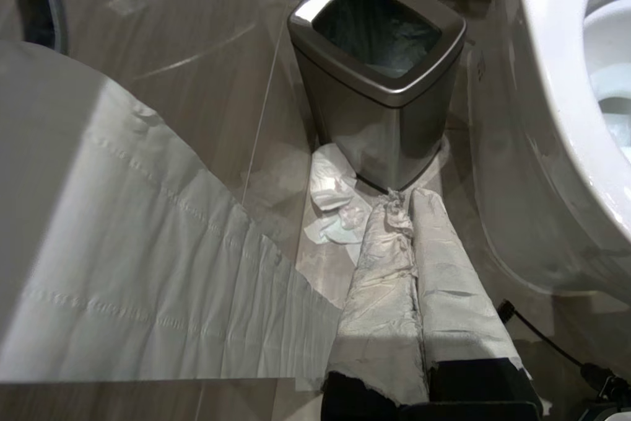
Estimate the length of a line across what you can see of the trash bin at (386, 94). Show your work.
Physical span ≈ 22.5 cm
Endpoints: (307, 94), (451, 94)
Span in the image = 451 − 307 = 144 px
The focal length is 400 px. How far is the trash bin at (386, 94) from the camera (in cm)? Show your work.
Depth = focal length × physical span / span in the image = 400 × 22.5 / 144 = 62.5 cm
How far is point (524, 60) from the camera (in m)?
0.400
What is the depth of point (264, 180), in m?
0.552
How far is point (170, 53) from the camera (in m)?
0.319
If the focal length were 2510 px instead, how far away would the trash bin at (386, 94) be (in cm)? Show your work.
Depth = focal length × physical span / span in the image = 2510 × 22.5 / 144 = 392.2 cm
